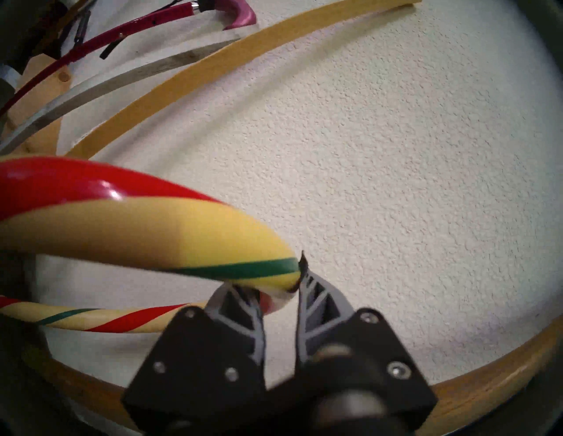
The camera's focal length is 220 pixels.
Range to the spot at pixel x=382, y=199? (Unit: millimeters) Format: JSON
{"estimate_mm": 173}
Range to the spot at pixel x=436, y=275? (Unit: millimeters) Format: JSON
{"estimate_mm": 155}
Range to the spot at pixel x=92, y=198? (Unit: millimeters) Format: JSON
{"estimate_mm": 40}
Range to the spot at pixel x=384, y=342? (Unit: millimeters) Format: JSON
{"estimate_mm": 63}
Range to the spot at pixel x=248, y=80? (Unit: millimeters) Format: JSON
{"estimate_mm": 222}
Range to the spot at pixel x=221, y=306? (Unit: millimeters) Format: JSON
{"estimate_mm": 82}
